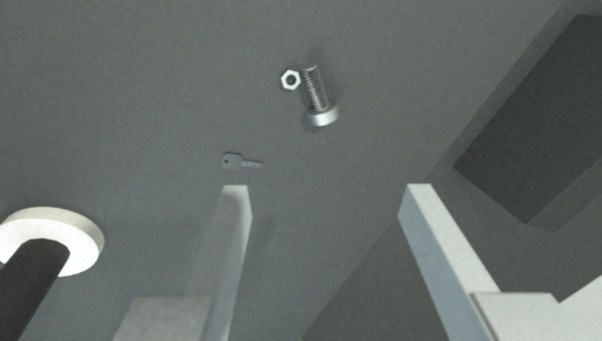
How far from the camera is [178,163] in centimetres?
26.9

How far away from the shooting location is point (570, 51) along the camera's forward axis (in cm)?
107.8

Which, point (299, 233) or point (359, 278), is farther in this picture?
point (359, 278)

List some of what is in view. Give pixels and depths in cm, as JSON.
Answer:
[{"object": "bolt", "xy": [319, 97], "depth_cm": 23.9}, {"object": "nut", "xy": [294, 82], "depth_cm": 24.2}, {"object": "key", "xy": [238, 162], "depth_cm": 28.0}]

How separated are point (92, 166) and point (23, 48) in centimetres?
10.6

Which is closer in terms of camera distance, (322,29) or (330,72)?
(322,29)

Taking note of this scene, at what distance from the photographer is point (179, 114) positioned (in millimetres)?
242

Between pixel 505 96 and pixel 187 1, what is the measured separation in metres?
1.528

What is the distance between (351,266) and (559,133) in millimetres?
1183

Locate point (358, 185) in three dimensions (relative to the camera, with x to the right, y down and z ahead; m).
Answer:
(0.077, 0.020, 0.341)

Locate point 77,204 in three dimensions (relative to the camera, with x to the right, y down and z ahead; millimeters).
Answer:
(-235, 36, 271)

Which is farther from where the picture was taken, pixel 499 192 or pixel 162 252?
pixel 499 192

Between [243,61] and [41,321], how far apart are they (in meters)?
0.454

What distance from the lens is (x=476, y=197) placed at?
1651 millimetres

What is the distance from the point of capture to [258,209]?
32.8cm

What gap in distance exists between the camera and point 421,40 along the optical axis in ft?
0.824

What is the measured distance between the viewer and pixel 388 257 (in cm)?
182.7

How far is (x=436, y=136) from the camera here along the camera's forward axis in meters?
0.322
